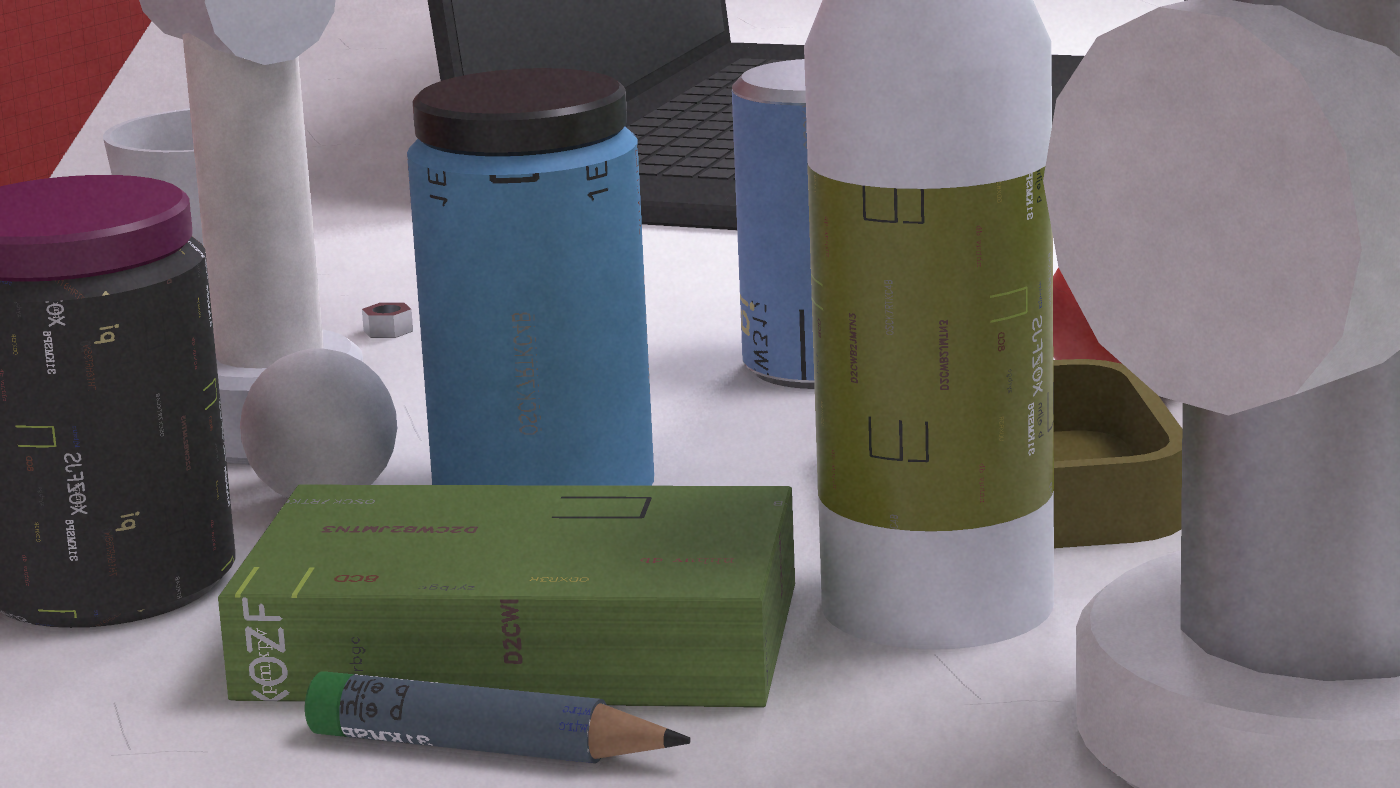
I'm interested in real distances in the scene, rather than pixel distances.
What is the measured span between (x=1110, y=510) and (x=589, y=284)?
194 millimetres

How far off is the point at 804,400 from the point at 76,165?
1.914 ft

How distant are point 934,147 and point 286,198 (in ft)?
1.052

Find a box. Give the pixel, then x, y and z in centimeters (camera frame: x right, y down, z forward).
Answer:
[518, 591], at (-5.5, 6.0, 89.5)

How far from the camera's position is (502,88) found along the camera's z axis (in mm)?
1029

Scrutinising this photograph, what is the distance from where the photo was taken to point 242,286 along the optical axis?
1.111 meters

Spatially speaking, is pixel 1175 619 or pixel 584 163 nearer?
pixel 1175 619

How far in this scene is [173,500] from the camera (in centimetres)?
97.0

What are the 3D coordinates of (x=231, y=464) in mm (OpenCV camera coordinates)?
(-179, 27, 1123)

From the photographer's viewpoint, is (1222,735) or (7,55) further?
(7,55)

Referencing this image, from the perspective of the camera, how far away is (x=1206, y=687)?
0.810 meters

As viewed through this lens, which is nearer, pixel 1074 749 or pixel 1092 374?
pixel 1074 749

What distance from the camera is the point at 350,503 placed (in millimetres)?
974

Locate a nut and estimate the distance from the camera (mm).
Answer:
[387, 320], 1266 mm

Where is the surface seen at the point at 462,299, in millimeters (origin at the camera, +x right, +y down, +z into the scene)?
(-82, -33, 1014)

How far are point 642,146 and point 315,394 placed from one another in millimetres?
505

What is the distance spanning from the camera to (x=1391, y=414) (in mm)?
786

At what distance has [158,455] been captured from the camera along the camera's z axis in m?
0.962

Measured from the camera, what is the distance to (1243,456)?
0.803m
